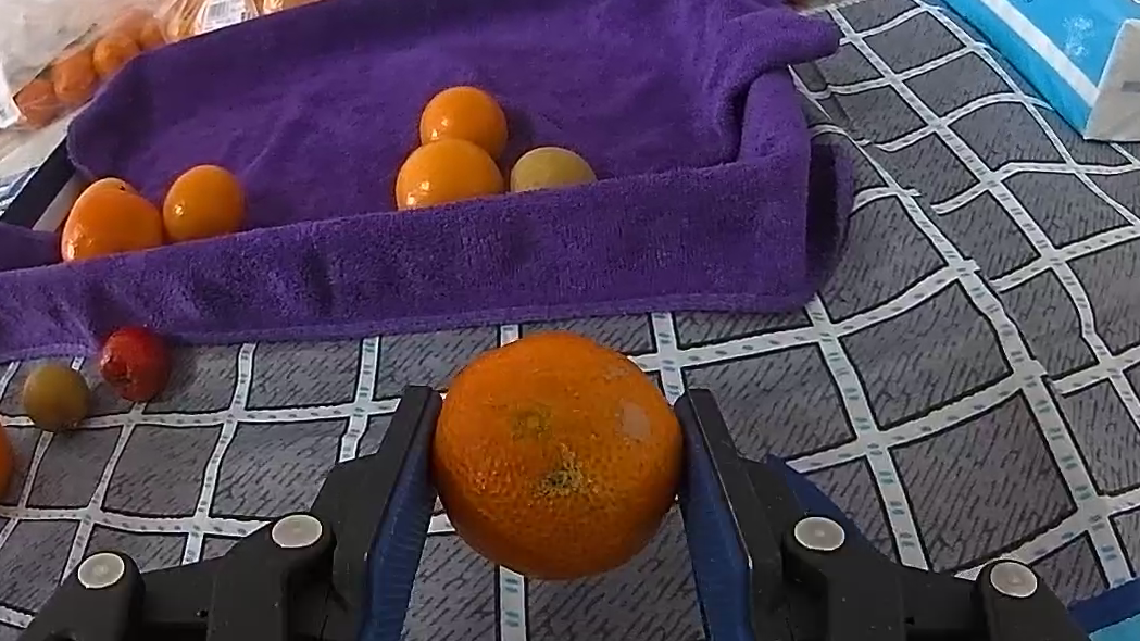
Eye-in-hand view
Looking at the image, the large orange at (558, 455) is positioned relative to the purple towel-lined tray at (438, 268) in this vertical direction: down.
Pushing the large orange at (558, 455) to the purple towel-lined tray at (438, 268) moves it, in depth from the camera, farther
